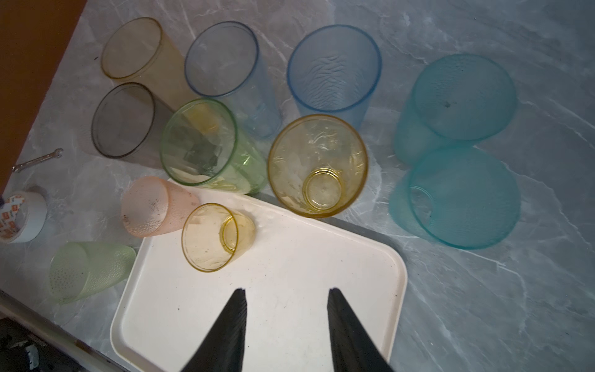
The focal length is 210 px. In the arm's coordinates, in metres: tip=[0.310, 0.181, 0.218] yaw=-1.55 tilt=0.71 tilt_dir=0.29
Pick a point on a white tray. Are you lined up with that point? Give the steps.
White tray: pixel (304, 257)
Spot straight below the gripper: (321, 251)
Gap right in the picture ≈ -0.023 m
Gap up in the picture ≈ -0.009 m
Picture right, in the arm's axes = (cos(yaw), sin(yaw)) = (cos(-1.55), sin(-1.55)) = (0.021, -1.000)
Picture up, in the arm's axes = (-sin(yaw), cos(yaw)) = (1.000, 0.021)
Move = gap right × picture right + gap up × picture up = -0.023 × (0.021, -1.000) + (-0.009) × (1.000, 0.021) = (-0.009, 0.023) m
Goal = tip + move = (0.310, 0.181) + (-0.009, 0.023) = (0.301, 0.204) m
Distance to move = √((-0.009)² + 0.023²) = 0.025 m
Lined up (within 0.02 m)? 0.025 ≥ 0.02, so no
